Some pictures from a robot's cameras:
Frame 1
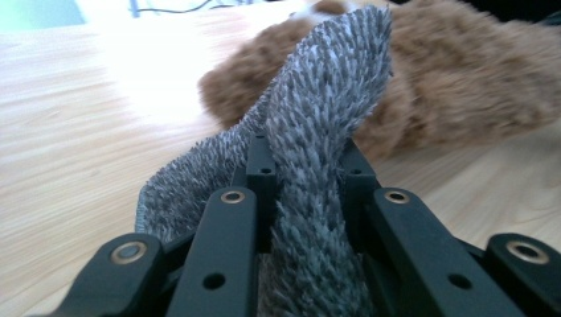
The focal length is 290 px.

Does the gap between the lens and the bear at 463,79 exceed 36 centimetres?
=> no
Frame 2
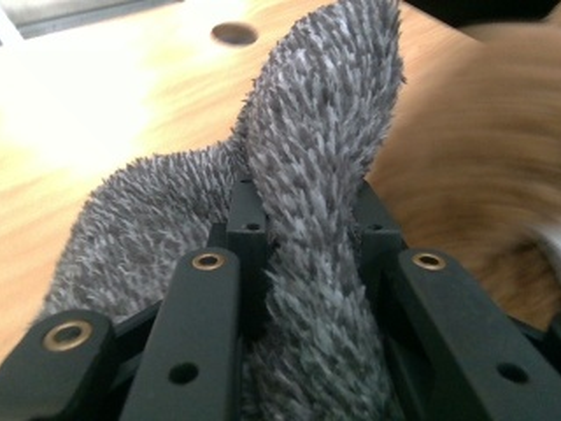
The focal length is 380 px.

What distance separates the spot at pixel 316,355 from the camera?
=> 7.2 centimetres or so.
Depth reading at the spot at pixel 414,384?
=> Close to 6.3 centimetres.
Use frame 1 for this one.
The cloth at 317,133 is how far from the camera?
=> Close to 8.5 centimetres.
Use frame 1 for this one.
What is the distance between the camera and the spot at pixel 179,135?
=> Around 26.2 centimetres.
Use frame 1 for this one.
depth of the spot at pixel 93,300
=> The spot at pixel 93,300 sits about 4.7 centimetres away.
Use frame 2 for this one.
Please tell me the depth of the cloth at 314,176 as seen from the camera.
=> Roughly 8.7 centimetres from the viewpoint.
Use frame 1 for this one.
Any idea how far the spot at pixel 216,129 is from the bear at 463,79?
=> Close to 20.4 centimetres.
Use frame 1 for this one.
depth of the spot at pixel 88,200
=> The camera is 20.5 centimetres from the spot at pixel 88,200.
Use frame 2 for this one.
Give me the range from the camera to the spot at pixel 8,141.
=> 27.1 centimetres.
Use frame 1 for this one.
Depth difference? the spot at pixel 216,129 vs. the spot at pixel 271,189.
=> Around 19.0 centimetres deeper.
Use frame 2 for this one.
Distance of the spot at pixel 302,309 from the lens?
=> Close to 7.6 centimetres.
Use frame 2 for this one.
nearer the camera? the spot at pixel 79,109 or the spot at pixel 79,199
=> Should be the spot at pixel 79,199.
